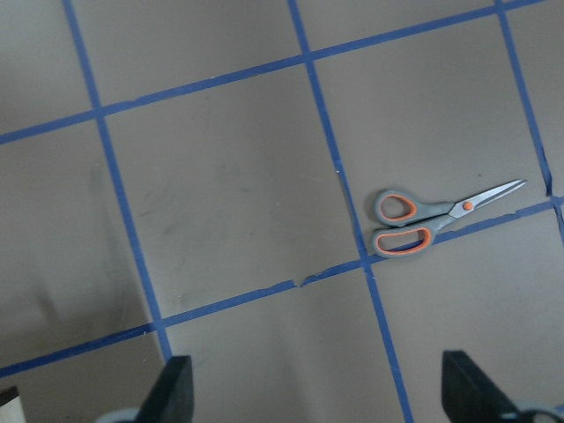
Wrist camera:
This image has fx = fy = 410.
In this image, the depth of the point at x=247, y=317 is roughly 457 mm.
From the lens, the point at x=380, y=360 is about 468 mm away.
The Euclidean distance from the point at x=280, y=94 to the point at x=497, y=219 measures 292 mm.
